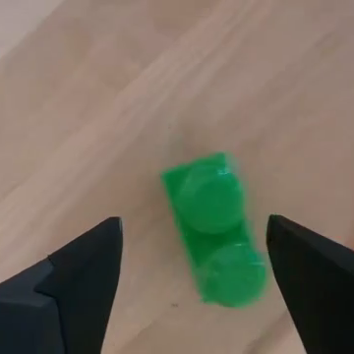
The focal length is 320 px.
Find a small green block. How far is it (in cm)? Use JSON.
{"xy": [216, 234], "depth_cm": 13.0}
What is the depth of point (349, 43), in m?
0.160
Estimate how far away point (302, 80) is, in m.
0.159
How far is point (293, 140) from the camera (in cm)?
16.0
